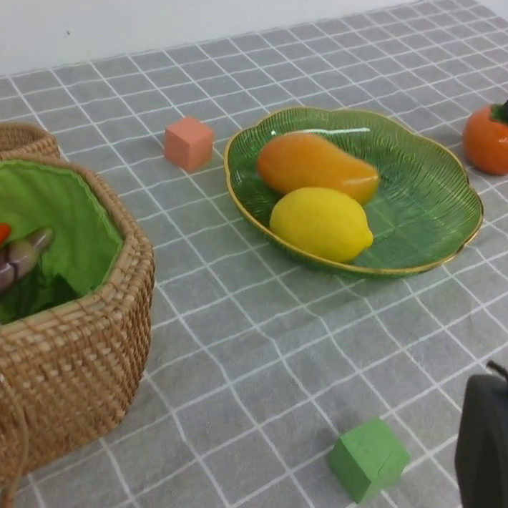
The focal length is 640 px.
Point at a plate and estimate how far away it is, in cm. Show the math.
Position in the image: (425, 208)
Edge pixels: (227, 186), (479, 198)
Size in the image = √((479 - 227)² + (198 - 186)²) = 252 px
Real size ≈ 24.1 cm
Depth = focal length × real size / size in the image = 640 × 24.1 / 252 = 61.2 cm
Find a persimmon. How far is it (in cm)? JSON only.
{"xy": [501, 142], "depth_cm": 69.1}
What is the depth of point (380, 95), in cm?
84.3
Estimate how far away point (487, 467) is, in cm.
9.9
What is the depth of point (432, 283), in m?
0.59
